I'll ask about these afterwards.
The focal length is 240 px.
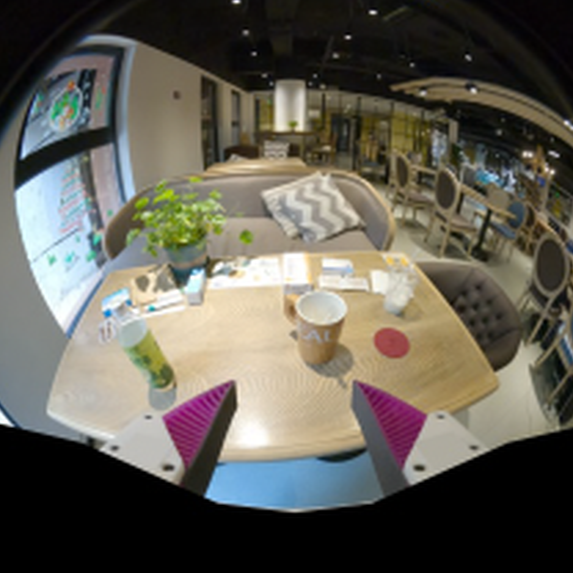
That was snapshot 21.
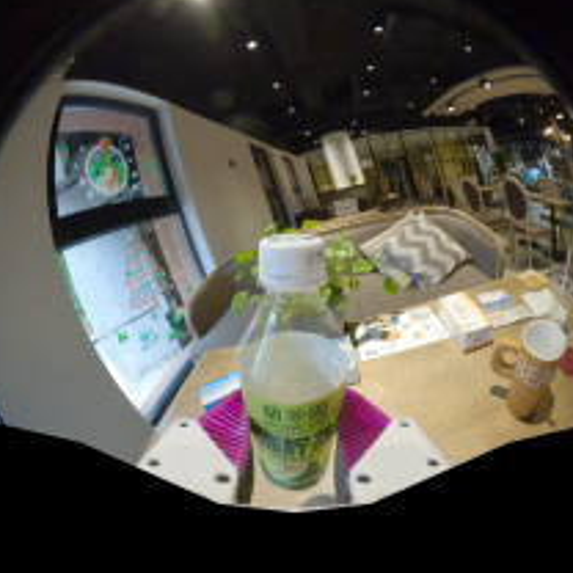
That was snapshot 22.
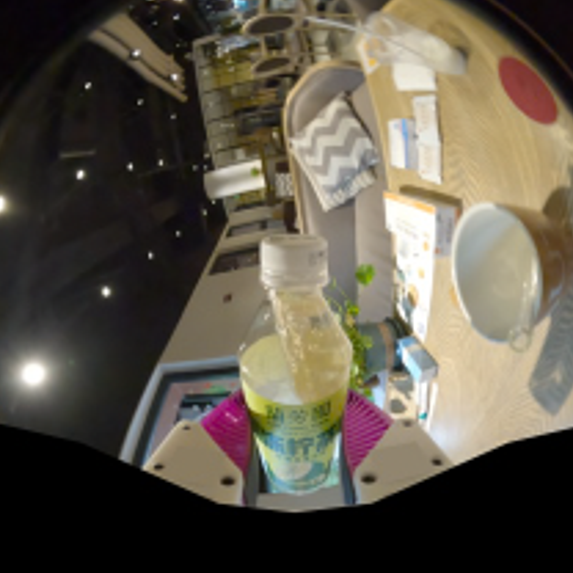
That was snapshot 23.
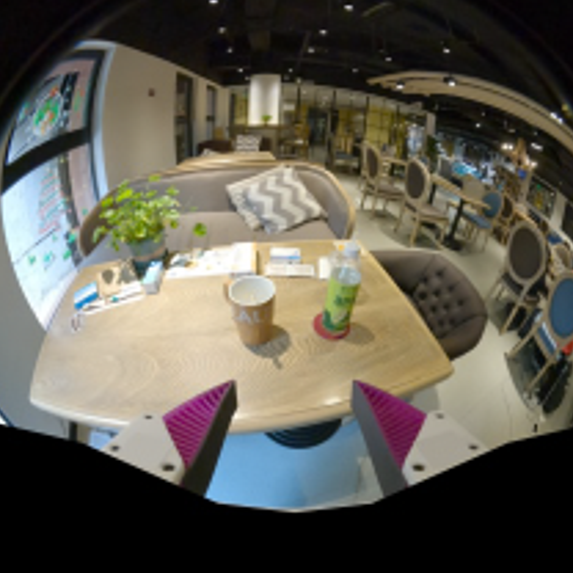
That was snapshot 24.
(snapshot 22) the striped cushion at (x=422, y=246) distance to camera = 1.12 m
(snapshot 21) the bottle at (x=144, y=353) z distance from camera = 0.34 m
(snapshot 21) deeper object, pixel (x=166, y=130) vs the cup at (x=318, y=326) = Pixel (x=166, y=130)
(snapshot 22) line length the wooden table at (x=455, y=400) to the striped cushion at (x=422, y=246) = 1.04 m
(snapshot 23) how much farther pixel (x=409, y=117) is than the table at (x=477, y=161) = 0.11 m
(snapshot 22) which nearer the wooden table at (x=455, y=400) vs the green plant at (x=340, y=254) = The wooden table
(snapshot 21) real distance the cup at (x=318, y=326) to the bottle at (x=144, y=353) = 0.30 m
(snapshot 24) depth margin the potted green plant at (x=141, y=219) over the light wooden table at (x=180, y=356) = 0.12 m
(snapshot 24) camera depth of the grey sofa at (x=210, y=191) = 1.54 m
